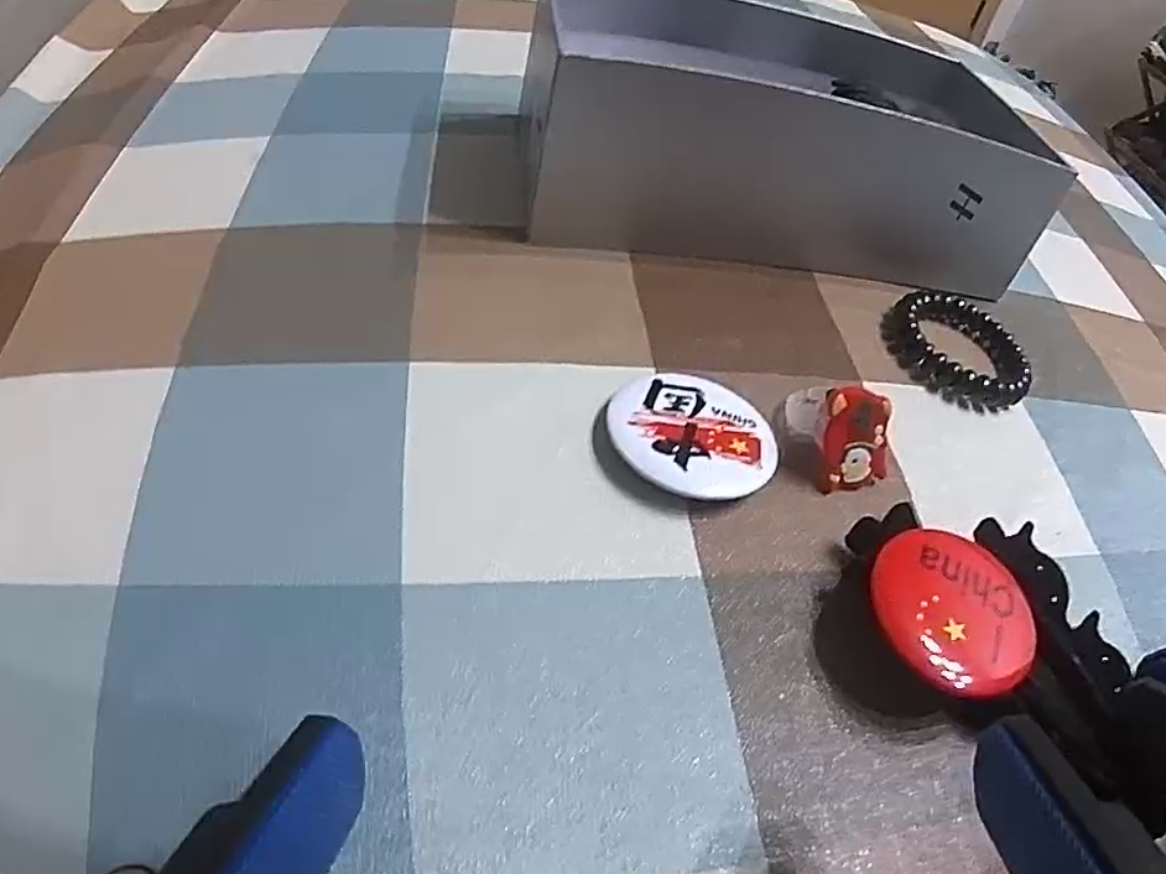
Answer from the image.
Putting the white badge near (690,441) and the red badge near (953,620) in a lunchbox without changing their sideways order in the image, on which side does the white badge near (690,441) end up: right or left?
left

Hooking the open silver box near (792,206) and towing it leftward across the picture would take it which way, away from the centre or toward the centre?
toward the centre

If the open silver box near (792,206) were pushed directly toward the centre of the photo, which way would it move in the image, left or right?
left

If the photo is flipped horizontally, on which side of the red badge near (953,620) would the white badge near (690,441) appear: left or right?
right

